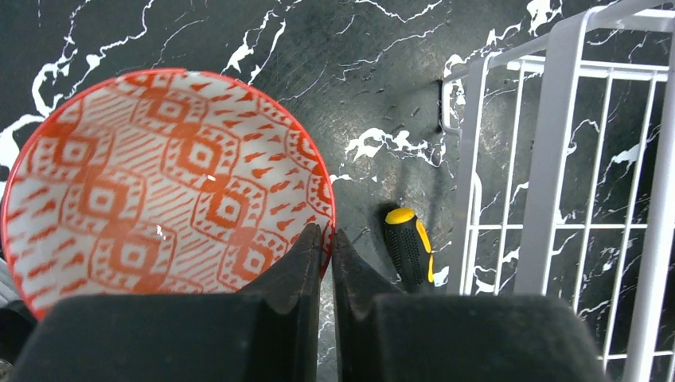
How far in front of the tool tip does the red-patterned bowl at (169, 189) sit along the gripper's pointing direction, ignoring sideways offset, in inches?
1.0in.
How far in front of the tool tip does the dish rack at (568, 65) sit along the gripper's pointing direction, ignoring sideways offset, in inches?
0.8in.
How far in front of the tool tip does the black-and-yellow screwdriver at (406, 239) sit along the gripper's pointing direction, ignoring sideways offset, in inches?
1.1in.
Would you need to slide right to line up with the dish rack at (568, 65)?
Yes.
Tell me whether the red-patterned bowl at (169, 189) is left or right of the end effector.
Left.
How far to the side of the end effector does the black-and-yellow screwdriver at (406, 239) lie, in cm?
4.6cm to the right.
